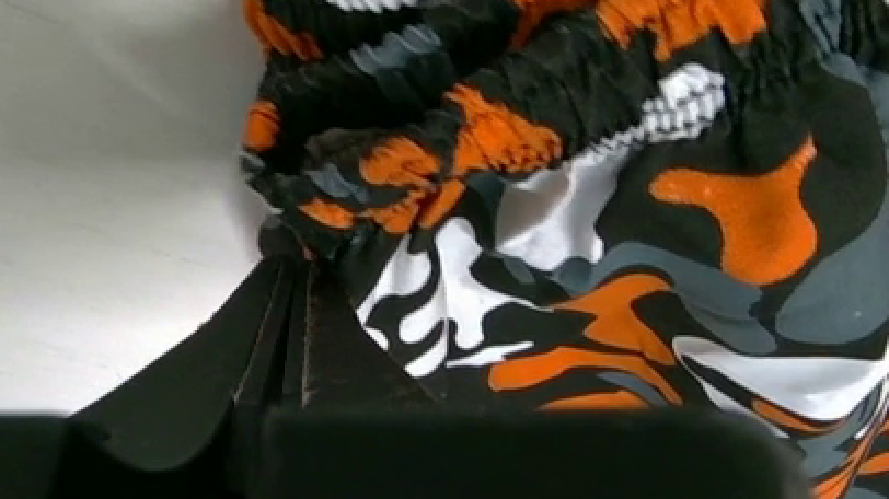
> By how much, and which way, is the shorts near (739, 86) off to the side of the gripper? Answer in a sentence.
My estimate is 67 millimeters right.
> How much farther forward along the gripper's pointing direction is the shorts near (739, 86) than the fingertips? Tell me briefly.
Around 15 millimeters forward.
